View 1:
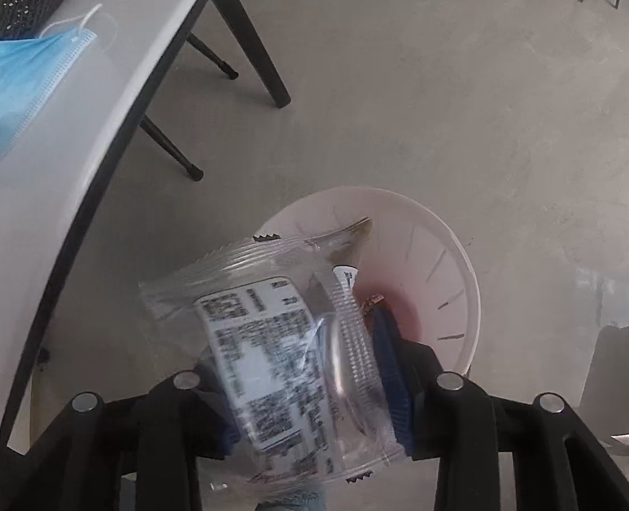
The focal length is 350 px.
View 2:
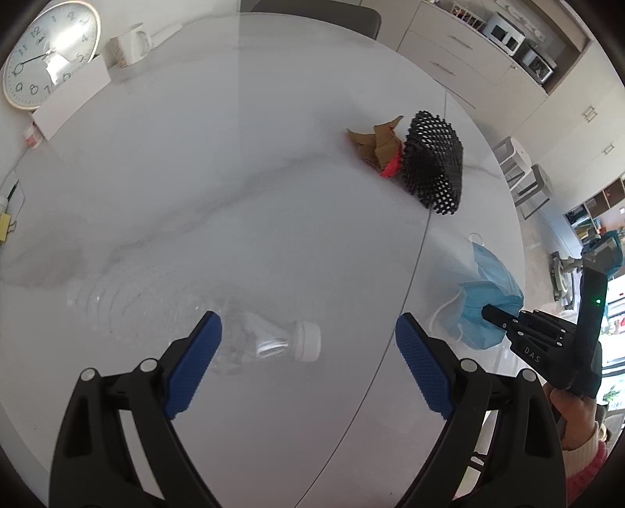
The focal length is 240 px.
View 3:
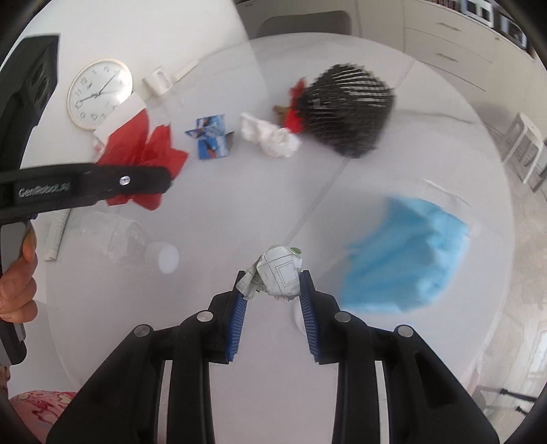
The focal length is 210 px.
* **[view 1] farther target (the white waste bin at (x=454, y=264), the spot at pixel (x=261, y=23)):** the spot at pixel (x=261, y=23)
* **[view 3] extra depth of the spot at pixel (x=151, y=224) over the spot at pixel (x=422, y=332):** 5.4 inches
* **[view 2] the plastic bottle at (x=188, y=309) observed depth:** 7.7 inches
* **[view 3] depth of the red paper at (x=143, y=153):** 4.7 inches
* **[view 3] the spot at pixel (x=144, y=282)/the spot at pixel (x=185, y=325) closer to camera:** the spot at pixel (x=185, y=325)
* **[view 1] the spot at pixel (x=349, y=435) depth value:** 3.5 inches
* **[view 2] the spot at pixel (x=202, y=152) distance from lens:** 9.9 inches
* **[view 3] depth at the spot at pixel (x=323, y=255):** 7.4 inches
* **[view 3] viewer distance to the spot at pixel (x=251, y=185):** 9.6 inches
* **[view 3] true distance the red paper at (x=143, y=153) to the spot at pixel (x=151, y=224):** 7.0 inches
